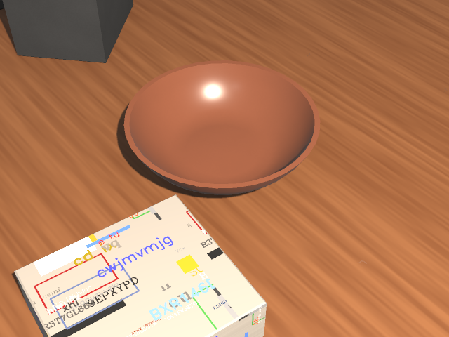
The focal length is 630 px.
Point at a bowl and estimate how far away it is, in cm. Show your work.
Location: (222, 126)
Edge pixels: (124, 127), (319, 127)
Size in pixels = 319 - 124 = 195 px
True size ≈ 10.8 cm
Depth = focal length · true size / size in pixels = 630 · 10.8 / 195 = 34.9 cm
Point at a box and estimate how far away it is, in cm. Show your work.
Location: (143, 282)
Edge pixels: (26, 265), (235, 265)
Size in pixels = 235 - 26 = 209 px
True size ≈ 9.3 cm
Depth = focal length · true size / size in pixels = 630 · 9.3 / 209 = 28.0 cm
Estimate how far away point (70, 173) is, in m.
0.36
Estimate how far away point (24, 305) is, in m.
0.30
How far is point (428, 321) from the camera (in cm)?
29.6
